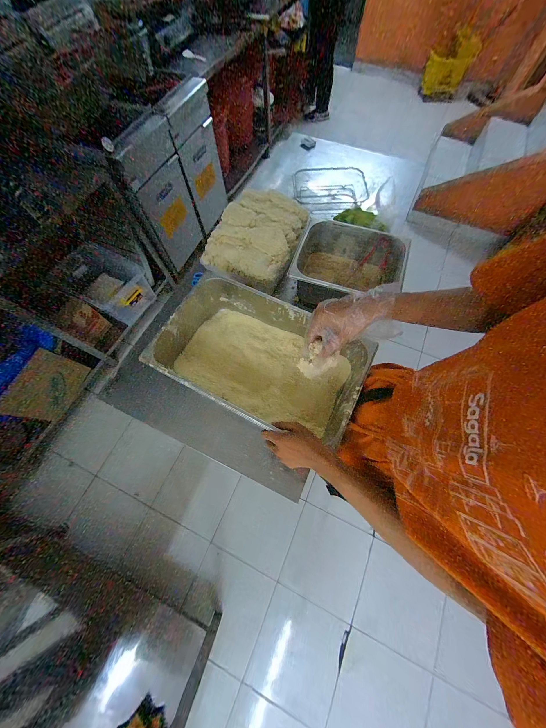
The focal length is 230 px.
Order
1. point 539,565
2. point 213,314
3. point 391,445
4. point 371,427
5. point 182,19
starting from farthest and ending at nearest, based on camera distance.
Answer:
1. point 182,19
2. point 213,314
3. point 371,427
4. point 391,445
5. point 539,565

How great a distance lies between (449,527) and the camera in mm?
276

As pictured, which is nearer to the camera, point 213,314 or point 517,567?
point 517,567

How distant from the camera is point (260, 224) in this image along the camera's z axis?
770 mm

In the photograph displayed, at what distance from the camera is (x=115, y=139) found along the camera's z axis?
4.388 feet

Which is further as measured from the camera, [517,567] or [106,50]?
[106,50]

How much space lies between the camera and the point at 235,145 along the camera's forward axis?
210.1 centimetres

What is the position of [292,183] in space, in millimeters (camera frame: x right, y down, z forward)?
(90, -818, 1050)

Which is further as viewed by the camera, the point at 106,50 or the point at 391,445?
the point at 106,50

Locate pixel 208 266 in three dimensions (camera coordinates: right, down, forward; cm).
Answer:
(-22.1, -33.6, 79.6)

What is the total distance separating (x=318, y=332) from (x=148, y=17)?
261.1 centimetres

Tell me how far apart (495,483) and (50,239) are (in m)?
1.975

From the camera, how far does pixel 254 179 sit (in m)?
2.267

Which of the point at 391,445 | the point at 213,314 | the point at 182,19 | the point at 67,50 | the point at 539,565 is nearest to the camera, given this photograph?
the point at 539,565

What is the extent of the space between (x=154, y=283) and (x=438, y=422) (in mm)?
1889

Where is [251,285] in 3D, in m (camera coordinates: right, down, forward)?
(-0.073, -0.273, 0.804)

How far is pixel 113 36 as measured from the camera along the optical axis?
3.930 feet

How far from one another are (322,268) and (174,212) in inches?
52.70

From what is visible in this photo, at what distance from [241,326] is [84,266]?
1.347m

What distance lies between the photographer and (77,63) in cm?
116.9

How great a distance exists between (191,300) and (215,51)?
2.313 metres

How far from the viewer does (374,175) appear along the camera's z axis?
3.467 ft

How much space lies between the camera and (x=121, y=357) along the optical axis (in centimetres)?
160.4
